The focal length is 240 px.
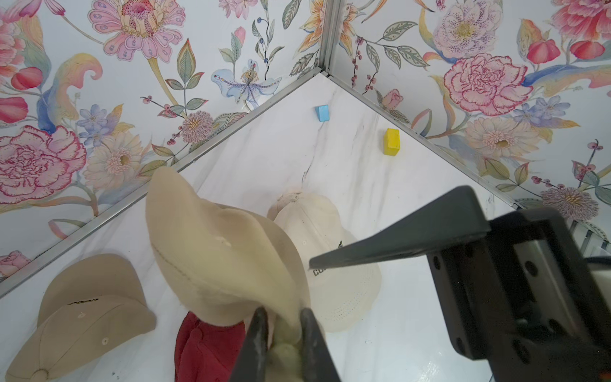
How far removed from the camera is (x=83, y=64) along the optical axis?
35.6 centimetres

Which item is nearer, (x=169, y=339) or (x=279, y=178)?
(x=169, y=339)

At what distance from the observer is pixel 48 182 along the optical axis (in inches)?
16.26

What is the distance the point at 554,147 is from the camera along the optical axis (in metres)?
0.551

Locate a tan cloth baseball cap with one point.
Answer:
(219, 263)

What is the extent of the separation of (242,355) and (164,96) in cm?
55.9

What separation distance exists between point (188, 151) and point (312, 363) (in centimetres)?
65.5

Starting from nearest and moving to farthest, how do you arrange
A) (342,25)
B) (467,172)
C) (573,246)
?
(573,246) < (467,172) < (342,25)

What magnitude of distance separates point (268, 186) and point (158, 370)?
1.246ft

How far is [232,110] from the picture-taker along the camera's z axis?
66.7 centimetres

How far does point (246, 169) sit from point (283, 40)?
0.350 metres

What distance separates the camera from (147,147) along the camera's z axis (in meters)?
0.529

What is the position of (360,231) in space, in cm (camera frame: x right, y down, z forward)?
(11.7, 8.2, 54.9)

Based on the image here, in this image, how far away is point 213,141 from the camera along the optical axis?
637 millimetres

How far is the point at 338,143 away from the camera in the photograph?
0.655 m

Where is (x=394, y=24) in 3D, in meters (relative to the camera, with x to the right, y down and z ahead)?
(0.217, -0.387, 0.618)

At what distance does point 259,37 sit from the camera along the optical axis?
590mm

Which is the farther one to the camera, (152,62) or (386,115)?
(386,115)
